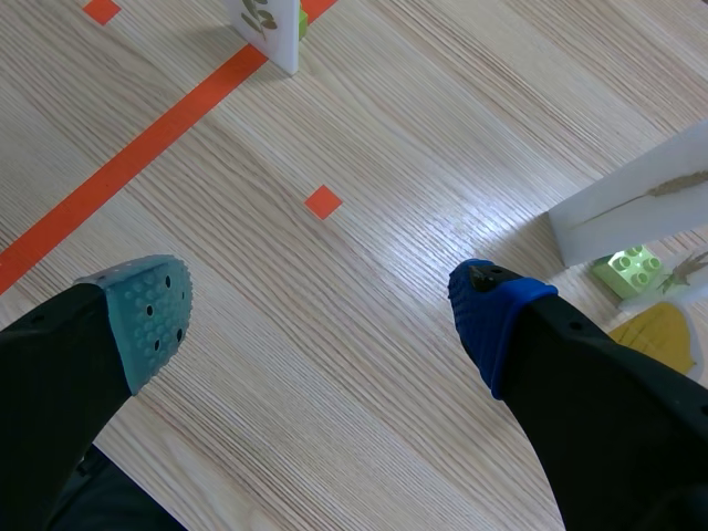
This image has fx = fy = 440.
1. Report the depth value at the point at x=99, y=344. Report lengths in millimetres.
approx. 88 mm
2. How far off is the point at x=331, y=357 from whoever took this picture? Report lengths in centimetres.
approx. 29.1 cm
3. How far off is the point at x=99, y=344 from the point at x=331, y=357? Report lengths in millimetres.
approx. 211 mm
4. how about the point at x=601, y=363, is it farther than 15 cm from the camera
no
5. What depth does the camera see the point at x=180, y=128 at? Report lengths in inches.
approx. 12.1 in
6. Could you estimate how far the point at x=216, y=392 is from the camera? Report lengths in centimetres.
approx. 27.6 cm
